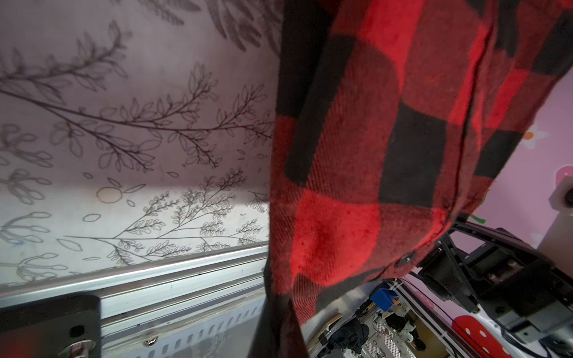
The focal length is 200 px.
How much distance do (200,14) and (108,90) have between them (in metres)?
0.04

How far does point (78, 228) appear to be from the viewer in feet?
0.29

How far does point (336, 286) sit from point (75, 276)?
5.31 inches

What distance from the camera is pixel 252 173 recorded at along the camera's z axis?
12.9 cm

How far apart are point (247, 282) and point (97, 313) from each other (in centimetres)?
11.9

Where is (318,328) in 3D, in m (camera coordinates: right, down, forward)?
(0.091, 0.402, 0.572)

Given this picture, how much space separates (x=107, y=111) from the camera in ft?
0.24

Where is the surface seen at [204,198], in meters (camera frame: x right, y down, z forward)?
(-0.049, 0.011, 0.118)

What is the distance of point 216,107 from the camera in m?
0.10

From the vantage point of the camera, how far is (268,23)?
89 mm

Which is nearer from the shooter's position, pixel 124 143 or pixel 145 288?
pixel 124 143

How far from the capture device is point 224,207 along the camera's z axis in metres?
0.13

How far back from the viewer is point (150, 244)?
0.372 feet

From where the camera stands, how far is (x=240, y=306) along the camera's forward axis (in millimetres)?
217

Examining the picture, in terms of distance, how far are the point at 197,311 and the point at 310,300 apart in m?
0.13

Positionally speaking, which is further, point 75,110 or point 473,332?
point 473,332

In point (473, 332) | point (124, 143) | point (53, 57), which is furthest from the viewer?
point (473, 332)

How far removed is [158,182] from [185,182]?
0.040ft

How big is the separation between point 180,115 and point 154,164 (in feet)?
0.08

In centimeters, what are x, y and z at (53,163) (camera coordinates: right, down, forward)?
(-8.6, -0.5, 7.2)

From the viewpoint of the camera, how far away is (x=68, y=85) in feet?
0.21

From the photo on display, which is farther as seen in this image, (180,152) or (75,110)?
(180,152)

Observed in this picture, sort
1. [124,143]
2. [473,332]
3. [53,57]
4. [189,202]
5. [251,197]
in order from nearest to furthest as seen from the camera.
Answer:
1. [53,57]
2. [124,143]
3. [189,202]
4. [251,197]
5. [473,332]
